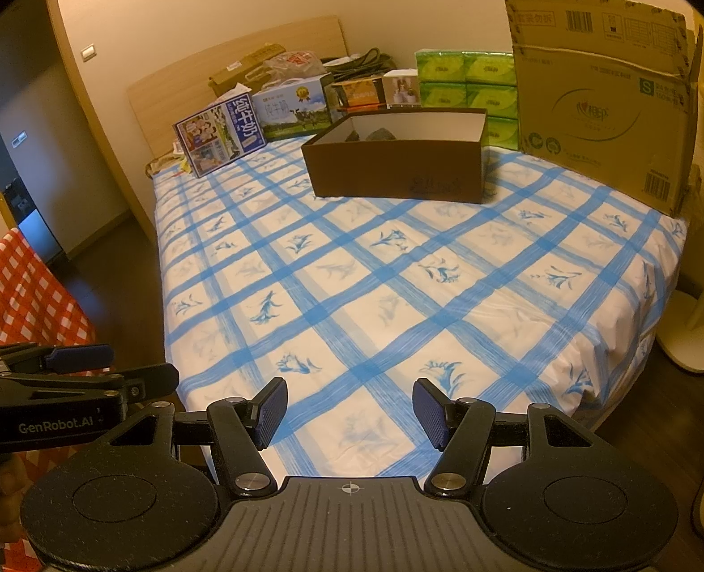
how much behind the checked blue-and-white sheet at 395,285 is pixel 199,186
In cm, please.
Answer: 52.9 cm.
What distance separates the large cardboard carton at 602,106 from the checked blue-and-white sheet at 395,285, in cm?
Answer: 54.5 cm.
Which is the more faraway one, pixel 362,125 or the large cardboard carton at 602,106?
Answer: Pixel 362,125.
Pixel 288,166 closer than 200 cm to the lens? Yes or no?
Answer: Yes.
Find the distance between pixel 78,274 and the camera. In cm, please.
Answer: 207.3 cm.
